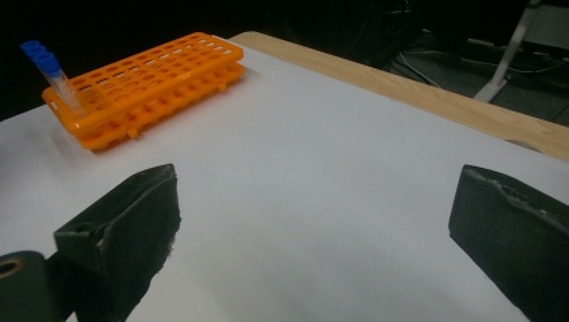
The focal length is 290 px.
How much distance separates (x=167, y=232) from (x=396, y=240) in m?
0.21

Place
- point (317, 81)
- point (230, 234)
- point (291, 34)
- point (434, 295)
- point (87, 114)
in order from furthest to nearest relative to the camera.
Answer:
point (291, 34) → point (317, 81) → point (87, 114) → point (230, 234) → point (434, 295)

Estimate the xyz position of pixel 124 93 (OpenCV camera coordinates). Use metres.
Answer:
(-0.194, -0.082, 0.353)

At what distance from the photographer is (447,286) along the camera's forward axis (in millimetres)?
210

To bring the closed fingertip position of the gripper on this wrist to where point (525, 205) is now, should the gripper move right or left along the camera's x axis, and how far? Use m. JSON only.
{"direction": "right", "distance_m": 0.045}

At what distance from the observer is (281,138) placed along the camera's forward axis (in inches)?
13.53

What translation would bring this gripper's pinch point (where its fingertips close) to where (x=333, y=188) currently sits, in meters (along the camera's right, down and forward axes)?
(0.039, 0.021, 0.171)

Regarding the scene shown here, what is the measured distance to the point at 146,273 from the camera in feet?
0.23

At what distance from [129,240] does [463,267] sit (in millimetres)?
239

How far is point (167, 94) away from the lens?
1.259 ft

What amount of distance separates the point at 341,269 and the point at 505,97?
1.61 meters

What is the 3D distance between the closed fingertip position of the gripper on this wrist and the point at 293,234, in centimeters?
14.9

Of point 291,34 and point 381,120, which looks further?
point 291,34

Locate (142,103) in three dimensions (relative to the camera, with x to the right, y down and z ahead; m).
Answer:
(-0.168, -0.068, 0.347)

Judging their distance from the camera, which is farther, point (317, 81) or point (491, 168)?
point (317, 81)

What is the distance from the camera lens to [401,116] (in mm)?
356

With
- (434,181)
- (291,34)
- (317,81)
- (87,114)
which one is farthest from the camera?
(291,34)

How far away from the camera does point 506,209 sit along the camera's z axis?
6.9cm

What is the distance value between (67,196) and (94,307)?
12.07 inches

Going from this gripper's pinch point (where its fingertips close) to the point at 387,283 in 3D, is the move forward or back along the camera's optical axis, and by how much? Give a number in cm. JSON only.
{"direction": "forward", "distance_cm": 10.2}

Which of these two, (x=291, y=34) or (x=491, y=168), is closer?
(x=491, y=168)

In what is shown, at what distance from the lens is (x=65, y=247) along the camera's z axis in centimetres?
5.6

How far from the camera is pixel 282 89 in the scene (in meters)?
0.42

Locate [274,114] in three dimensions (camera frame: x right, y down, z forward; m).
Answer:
(-0.012, -0.059, 0.379)

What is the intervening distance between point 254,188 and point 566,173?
298mm

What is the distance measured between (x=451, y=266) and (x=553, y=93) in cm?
170.9

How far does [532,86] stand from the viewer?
1.45 m
